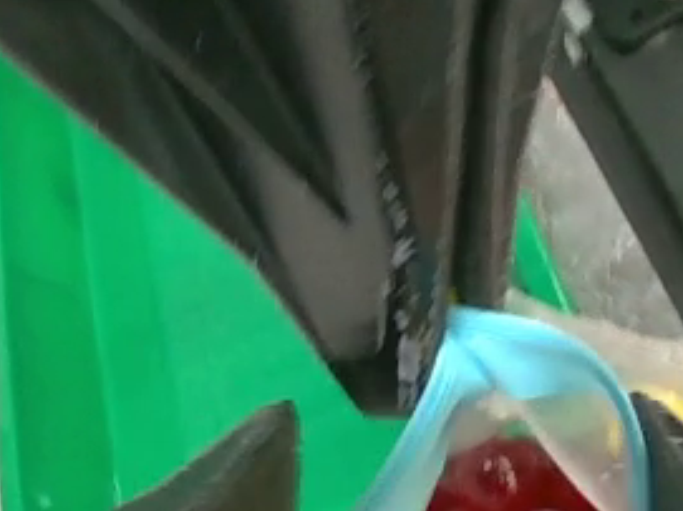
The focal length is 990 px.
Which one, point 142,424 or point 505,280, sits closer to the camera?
point 505,280

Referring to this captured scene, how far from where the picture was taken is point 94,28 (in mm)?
125

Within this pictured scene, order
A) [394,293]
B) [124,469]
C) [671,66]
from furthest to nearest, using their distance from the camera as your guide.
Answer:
1. [124,469]
2. [671,66]
3. [394,293]

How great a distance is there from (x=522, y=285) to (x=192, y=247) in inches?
8.36

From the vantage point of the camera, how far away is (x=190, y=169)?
0.424ft

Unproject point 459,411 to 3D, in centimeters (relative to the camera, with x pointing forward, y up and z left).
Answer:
(13.7, -2.2, -1.7)

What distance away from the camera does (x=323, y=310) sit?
13.2 cm

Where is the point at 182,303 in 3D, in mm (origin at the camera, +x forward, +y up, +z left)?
(497, -24, 76)

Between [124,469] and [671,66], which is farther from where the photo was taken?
[124,469]

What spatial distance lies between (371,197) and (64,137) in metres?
0.500

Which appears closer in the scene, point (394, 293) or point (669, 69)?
point (394, 293)

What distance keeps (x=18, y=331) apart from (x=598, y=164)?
268 millimetres

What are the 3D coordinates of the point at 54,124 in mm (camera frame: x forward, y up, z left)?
(574, 72, 157)

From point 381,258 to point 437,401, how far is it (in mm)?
25

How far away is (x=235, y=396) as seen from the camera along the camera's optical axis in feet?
1.498

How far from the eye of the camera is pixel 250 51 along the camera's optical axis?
110mm

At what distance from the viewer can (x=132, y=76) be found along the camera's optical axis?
0.127m

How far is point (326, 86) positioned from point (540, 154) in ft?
1.131

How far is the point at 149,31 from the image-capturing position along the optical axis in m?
0.107

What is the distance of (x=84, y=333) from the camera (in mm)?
503

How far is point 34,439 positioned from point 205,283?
0.109 metres

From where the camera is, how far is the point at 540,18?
4.12 inches

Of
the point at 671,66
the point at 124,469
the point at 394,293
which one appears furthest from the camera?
the point at 124,469
